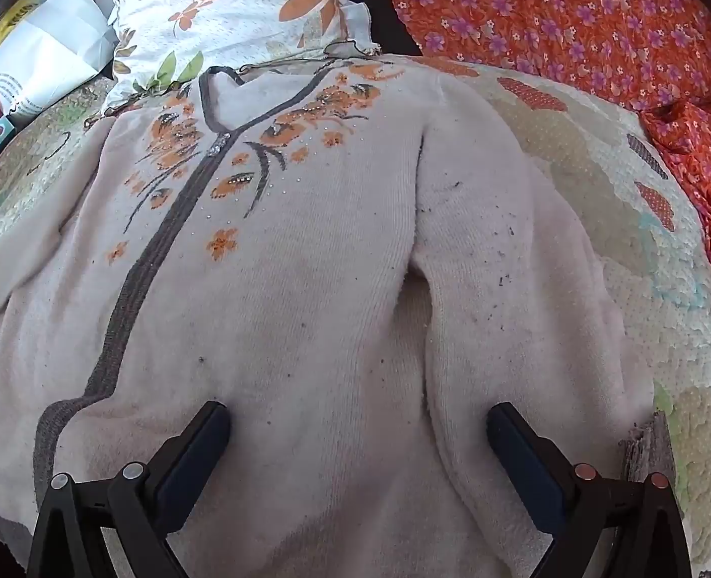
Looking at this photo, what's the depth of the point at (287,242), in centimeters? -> About 14 centimeters from the camera.
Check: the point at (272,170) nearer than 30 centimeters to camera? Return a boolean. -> True
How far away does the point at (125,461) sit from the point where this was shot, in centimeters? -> 8 centimeters or so.
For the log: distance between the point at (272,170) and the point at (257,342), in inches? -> They're about 4 inches apart.
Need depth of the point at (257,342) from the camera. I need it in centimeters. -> About 11 centimeters from the camera.
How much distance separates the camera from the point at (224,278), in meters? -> I'd say 0.13 meters.
